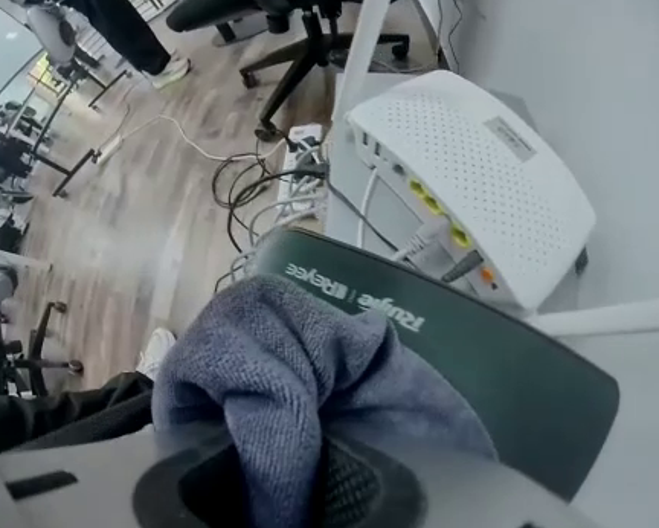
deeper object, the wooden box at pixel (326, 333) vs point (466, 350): no wooden box visible
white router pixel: (481, 180)
